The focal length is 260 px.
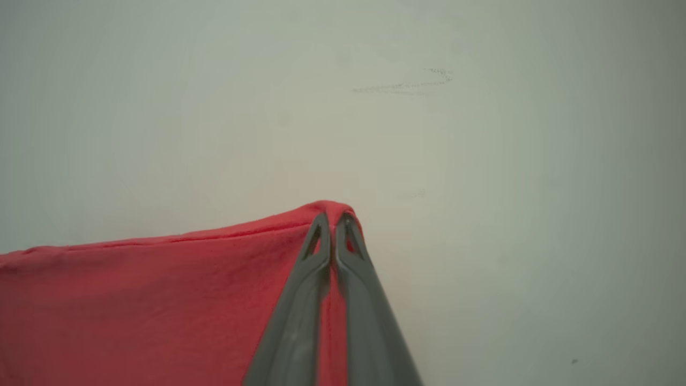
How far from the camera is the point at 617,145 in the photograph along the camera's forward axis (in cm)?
22.8

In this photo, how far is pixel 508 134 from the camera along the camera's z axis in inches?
9.64

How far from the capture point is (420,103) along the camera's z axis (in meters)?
0.250

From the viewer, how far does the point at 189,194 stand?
0.978 ft

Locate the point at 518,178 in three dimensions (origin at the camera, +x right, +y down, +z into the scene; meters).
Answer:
(0.169, -0.032, 0.251)

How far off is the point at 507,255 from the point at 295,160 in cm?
23.8

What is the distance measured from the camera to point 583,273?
24.8 centimetres

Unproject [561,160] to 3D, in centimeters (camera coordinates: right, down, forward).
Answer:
(20.3, -4.9, 24.0)

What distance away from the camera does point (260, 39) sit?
0.274m

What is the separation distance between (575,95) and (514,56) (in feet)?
0.211

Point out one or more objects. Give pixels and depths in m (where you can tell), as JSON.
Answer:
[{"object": "pale wall", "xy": [482, 133], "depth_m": 0.250}, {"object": "garment", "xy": [149, 300]}]

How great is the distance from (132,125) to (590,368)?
0.576 meters

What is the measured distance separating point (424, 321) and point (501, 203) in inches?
5.77

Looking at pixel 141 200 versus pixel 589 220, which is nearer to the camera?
pixel 589 220

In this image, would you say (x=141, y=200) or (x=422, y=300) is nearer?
(x=422, y=300)

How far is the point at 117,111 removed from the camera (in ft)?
1.029

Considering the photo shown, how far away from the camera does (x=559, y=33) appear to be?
0.223 meters

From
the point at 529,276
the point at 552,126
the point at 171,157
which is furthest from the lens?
the point at 171,157
